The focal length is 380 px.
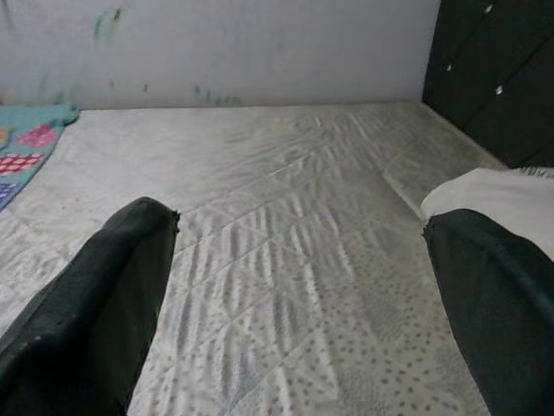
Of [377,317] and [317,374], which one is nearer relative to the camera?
[317,374]

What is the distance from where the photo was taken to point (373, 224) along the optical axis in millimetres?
799

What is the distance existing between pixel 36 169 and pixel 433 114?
1.222m

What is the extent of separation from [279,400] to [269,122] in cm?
93.8

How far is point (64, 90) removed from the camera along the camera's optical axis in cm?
135.0

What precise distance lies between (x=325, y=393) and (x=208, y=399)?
0.147m

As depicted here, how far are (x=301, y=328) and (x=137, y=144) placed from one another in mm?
785

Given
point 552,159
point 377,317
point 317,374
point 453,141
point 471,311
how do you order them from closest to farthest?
1. point 471,311
2. point 317,374
3. point 377,317
4. point 552,159
5. point 453,141

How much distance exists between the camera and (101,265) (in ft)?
0.218

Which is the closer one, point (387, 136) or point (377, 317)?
point (377, 317)

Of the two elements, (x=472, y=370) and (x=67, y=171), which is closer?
(x=472, y=370)

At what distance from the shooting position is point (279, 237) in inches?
29.52

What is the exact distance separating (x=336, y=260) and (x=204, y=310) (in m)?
0.254

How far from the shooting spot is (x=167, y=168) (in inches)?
38.94

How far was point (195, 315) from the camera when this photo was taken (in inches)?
23.06

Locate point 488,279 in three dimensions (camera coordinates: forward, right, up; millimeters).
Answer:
(78, 43, -15)

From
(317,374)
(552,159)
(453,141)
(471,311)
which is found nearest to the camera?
(471,311)

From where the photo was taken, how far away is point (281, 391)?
1.601 ft

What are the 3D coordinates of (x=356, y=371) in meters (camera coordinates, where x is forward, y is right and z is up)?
(0.513, 0.105, -0.218)

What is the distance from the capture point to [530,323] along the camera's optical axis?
6.7 centimetres

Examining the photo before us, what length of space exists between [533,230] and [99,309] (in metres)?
0.650

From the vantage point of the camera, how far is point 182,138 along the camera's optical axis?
1144mm

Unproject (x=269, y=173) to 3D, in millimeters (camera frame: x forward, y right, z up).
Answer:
(965, -18, 86)
